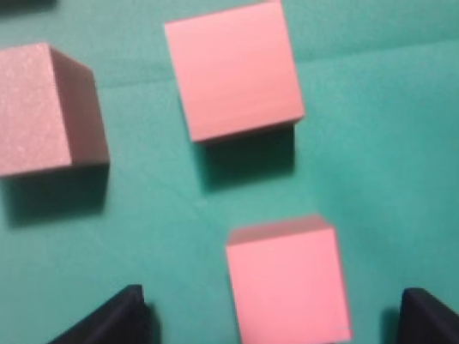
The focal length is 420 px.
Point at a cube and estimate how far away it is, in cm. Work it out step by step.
Pixel: (285, 263)
Edge pixels: (233, 295), (342, 277)
Size in the image = √((342 - 233)² + (295 - 277)²) = 110 px
True size ≈ 2.9 cm
Distance from the camera = focal length · true size / size in the image = 420 · 2.9 / 110 = 11.1 cm
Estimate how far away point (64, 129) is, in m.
0.11
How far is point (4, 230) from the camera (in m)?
0.14
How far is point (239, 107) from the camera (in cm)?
11.0
